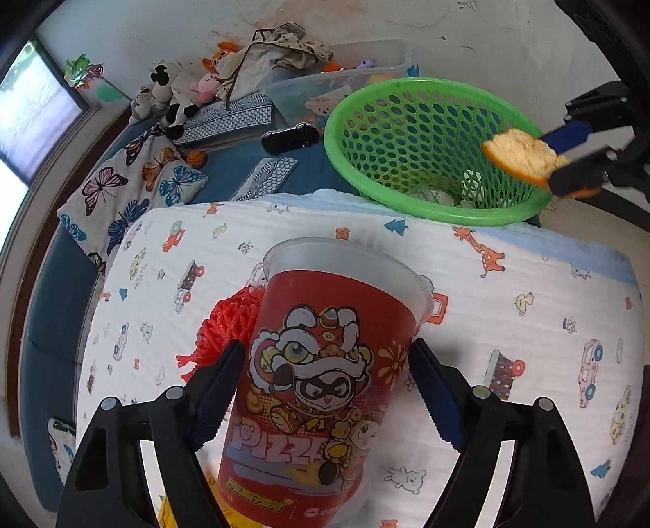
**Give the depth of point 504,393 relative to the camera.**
11.5 centimeters from the camera.

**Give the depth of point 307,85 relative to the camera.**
54.9 centimeters from the camera.

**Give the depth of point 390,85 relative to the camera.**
28.2 centimeters from the camera.

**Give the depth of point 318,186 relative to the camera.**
64.6 centimeters from the camera.

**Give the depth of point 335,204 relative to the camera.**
21.6 centimeters from the camera.

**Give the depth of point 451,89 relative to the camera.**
26.4 centimeters from the camera.

